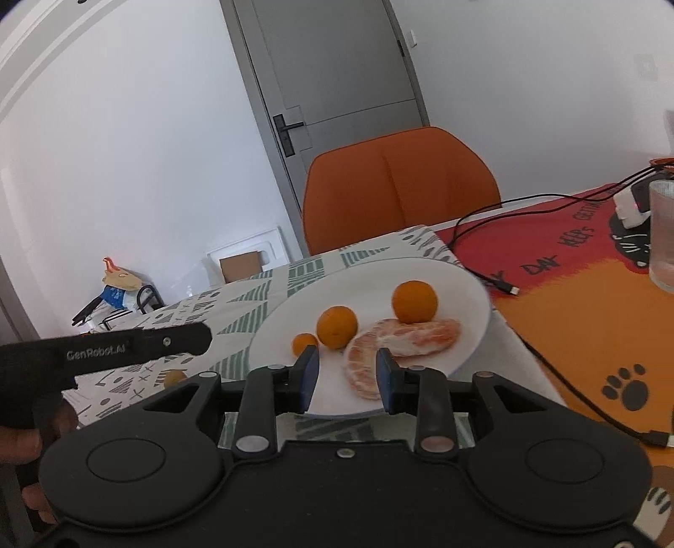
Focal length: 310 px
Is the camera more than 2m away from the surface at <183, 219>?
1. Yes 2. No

2. No

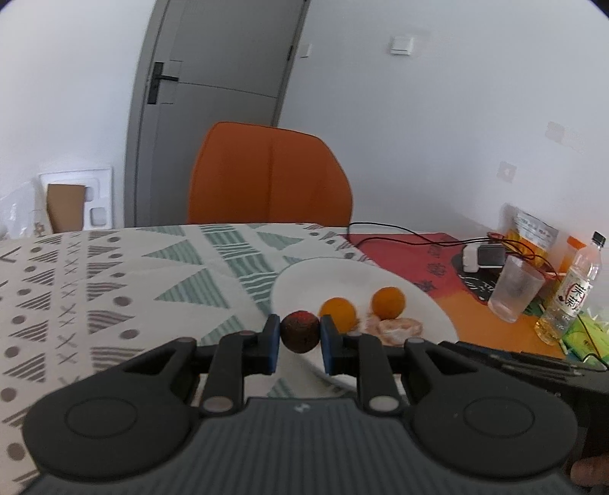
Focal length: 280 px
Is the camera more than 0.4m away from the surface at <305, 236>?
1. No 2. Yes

2. Yes

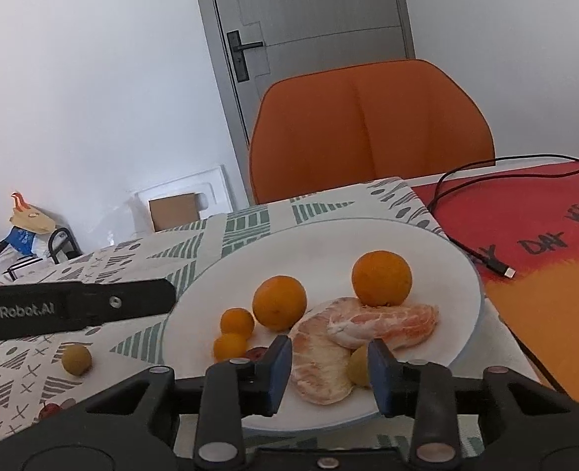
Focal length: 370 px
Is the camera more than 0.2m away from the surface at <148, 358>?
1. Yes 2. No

1. Yes

